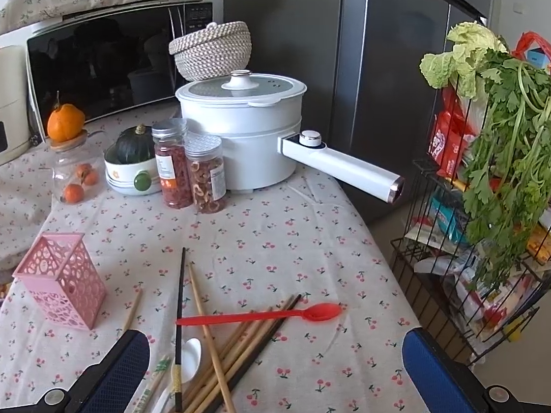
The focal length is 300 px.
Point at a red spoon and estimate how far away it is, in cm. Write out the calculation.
Position in the image: (320, 312)
Edge pixels: (193, 325), (341, 310)
Size in the image = √((341 - 193)² + (325 - 310)²) = 149 px
Actual size ≈ 17.2 cm
Depth = focal length · actual size / size in the image = 300 · 17.2 / 149 = 34.6 cm
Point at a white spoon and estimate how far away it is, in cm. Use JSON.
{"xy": [192, 348], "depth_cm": 30.2}
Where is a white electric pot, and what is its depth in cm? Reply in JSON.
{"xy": [252, 111], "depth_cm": 42.6}
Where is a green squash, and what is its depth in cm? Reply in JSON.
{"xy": [134, 142], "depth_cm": 49.2}
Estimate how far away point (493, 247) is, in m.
0.298
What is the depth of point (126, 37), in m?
0.487
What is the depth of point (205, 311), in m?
0.351
